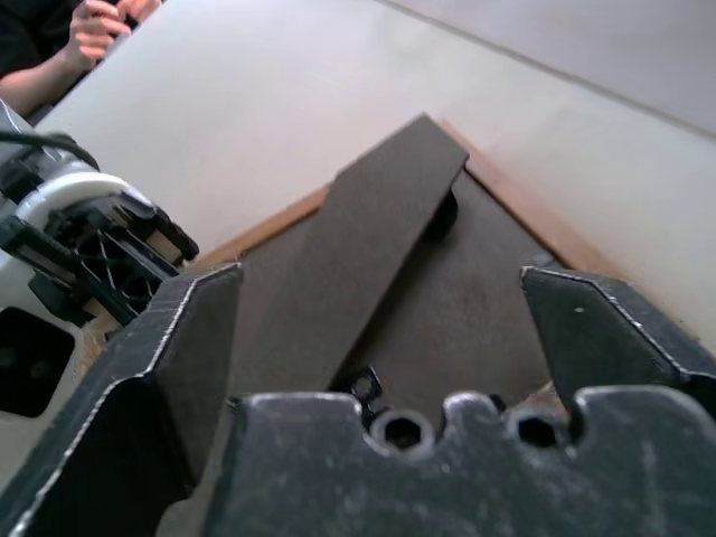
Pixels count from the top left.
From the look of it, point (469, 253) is 17 centimetres from the camera.
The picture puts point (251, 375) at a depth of 16 centimetres.
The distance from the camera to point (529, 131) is 19 centimetres.
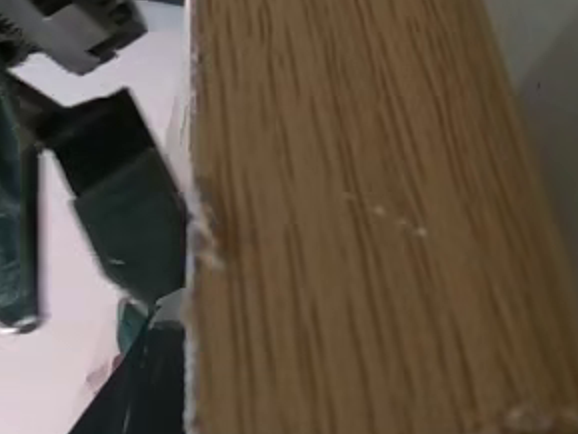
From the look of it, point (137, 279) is 18 centimetres from the camera.
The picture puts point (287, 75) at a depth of 7 centimetres.
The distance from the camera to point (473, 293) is 6 centimetres.
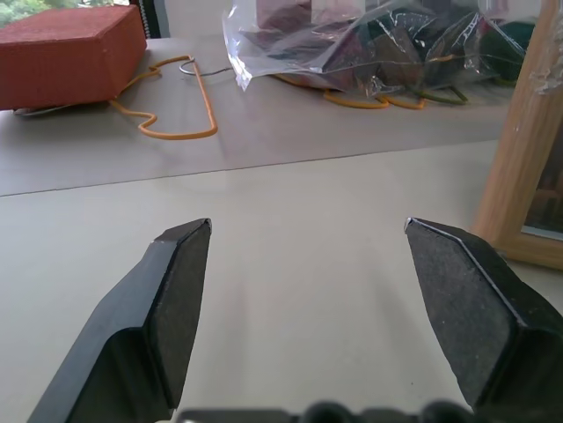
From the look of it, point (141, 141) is 26 centimetres from the camera.
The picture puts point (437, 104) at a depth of 32 centimetres.
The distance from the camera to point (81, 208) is 20 centimetres.
